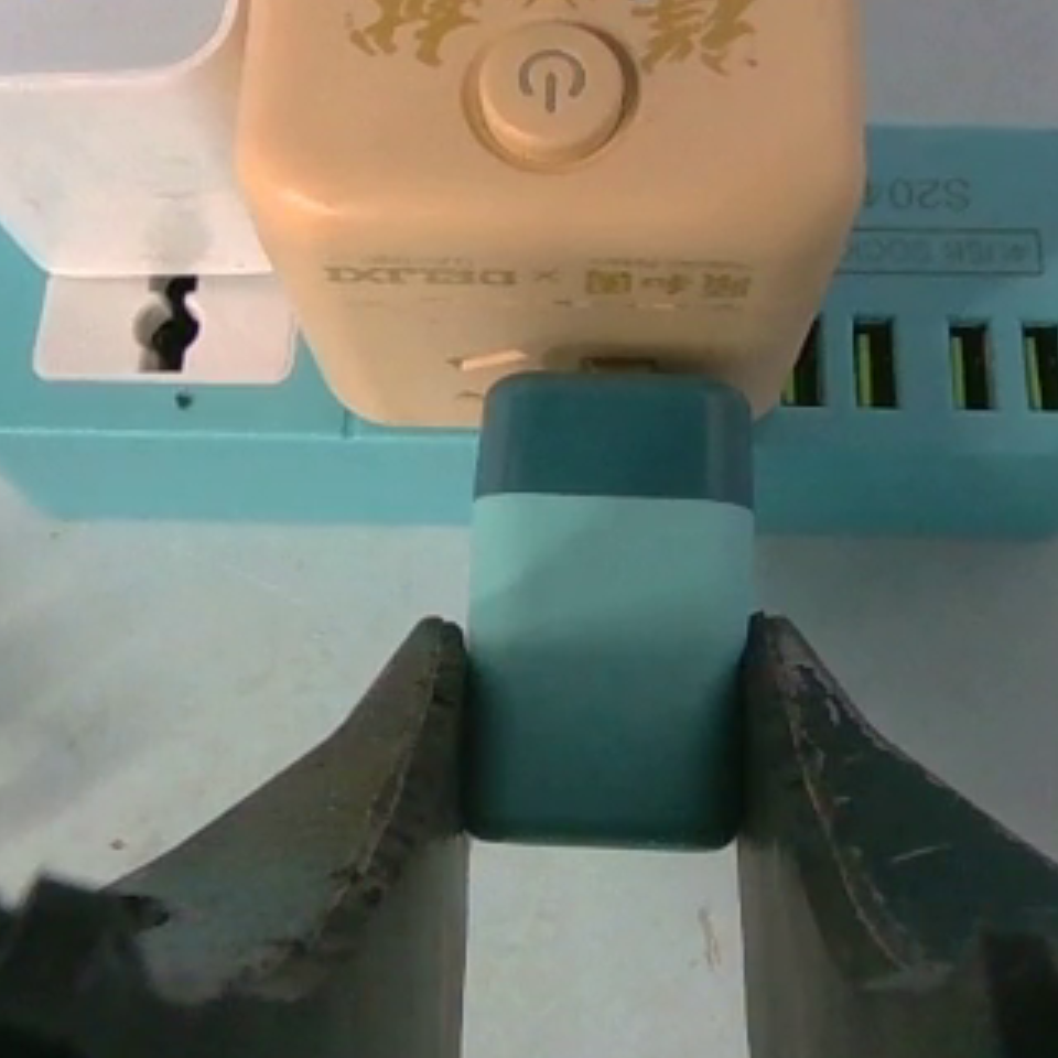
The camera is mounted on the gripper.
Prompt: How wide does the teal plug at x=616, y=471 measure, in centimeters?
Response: 2.6 cm

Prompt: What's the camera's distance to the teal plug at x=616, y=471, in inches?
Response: 5.2 in

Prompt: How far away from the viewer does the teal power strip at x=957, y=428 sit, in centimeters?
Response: 17.7 cm

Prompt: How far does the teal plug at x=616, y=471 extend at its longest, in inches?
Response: 1.7 in

